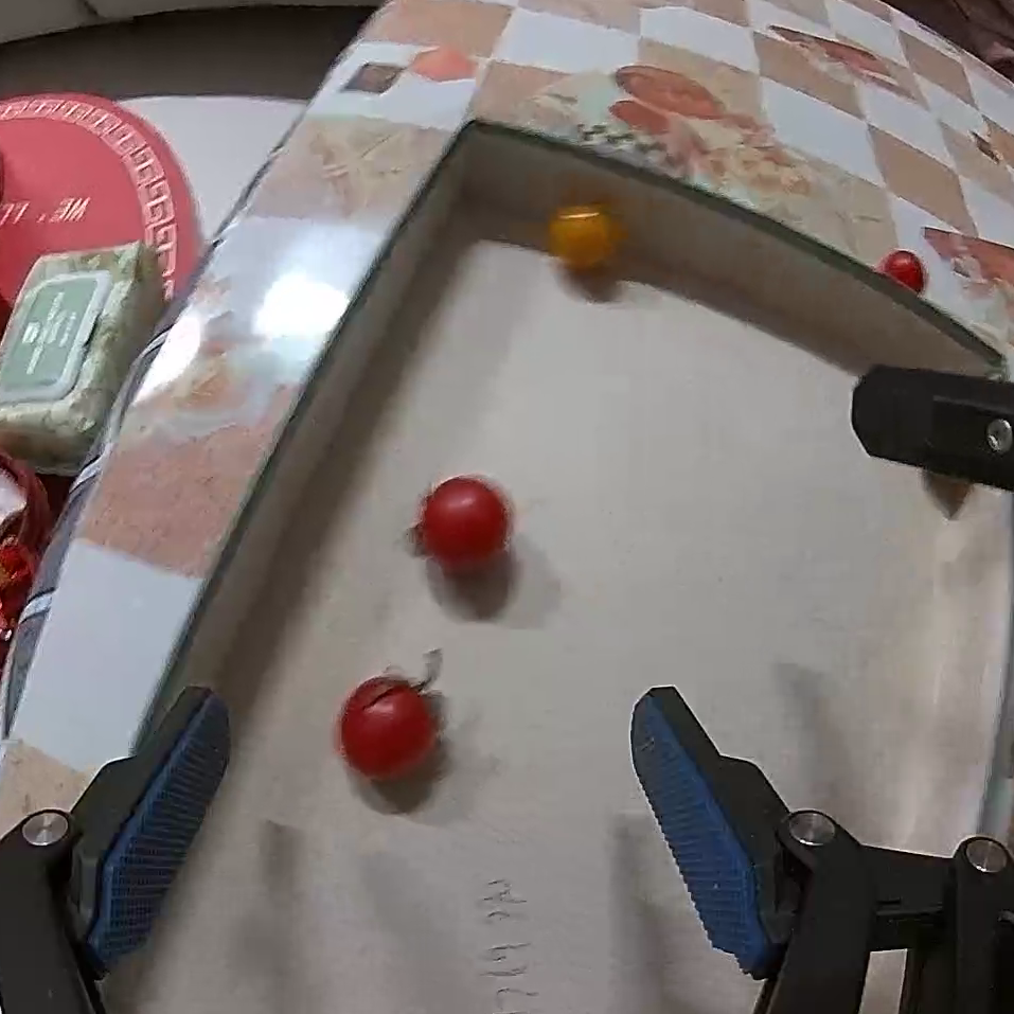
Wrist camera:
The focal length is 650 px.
Does dragging the white tray @ column 321, row 1006 leftward take it away from the middle of the image?
yes
Which side of the image centre has room free of the white tray @ column 321, row 1006, right or left?
right
